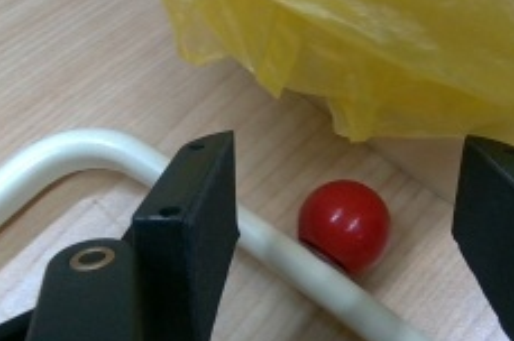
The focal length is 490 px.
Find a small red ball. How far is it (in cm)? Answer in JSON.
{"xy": [344, 225], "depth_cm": 12.4}
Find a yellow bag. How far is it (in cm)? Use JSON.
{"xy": [501, 12], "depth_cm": 6.6}
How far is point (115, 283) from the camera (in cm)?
6.4
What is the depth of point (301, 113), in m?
0.161
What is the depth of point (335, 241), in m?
0.124
